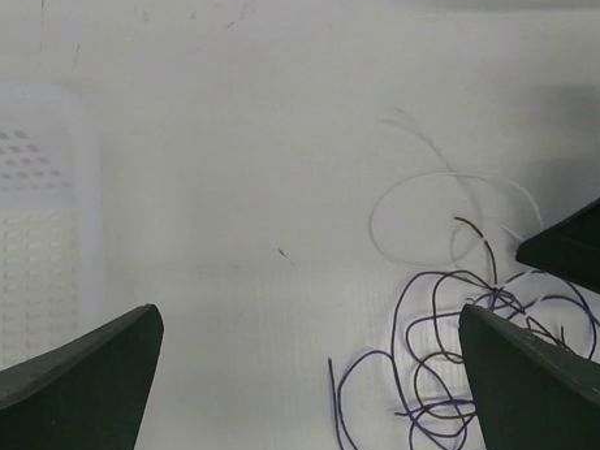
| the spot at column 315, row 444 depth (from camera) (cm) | 33.0 |
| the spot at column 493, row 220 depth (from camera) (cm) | 36.0 |
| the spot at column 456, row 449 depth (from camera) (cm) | 32.7 |
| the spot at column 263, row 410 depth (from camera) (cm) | 33.5 |
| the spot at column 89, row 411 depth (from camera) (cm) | 10.1 |
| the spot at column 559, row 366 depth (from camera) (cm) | 9.3 |
